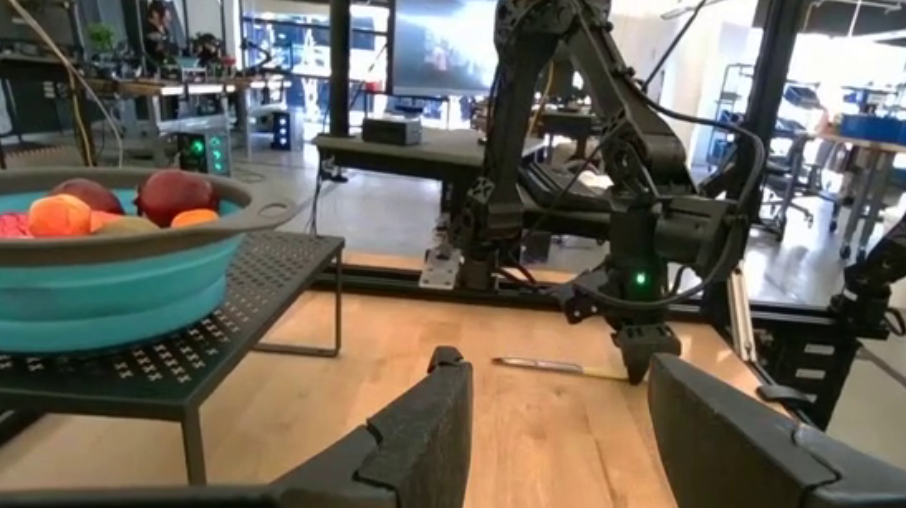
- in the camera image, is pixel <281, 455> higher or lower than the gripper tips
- lower
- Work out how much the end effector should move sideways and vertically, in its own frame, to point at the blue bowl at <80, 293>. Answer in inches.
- left: 9.0 inches, down: 1.7 inches
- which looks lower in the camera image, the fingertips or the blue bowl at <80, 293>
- the fingertips
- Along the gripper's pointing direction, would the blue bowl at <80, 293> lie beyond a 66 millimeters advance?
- yep
